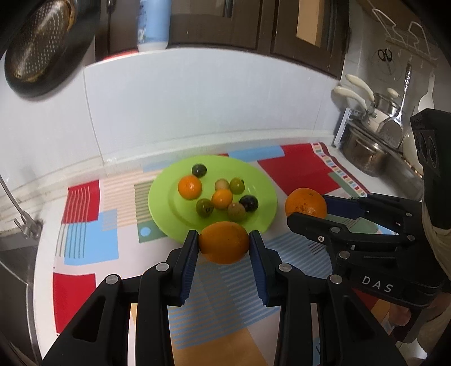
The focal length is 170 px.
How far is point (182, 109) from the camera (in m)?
0.30
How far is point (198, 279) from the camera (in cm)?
19.8
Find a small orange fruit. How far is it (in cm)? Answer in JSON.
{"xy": [224, 240], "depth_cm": 10.3}
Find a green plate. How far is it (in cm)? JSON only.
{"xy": [174, 214], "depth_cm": 26.2}
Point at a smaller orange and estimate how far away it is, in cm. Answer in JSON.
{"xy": [223, 197], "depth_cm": 26.9}
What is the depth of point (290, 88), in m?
0.35
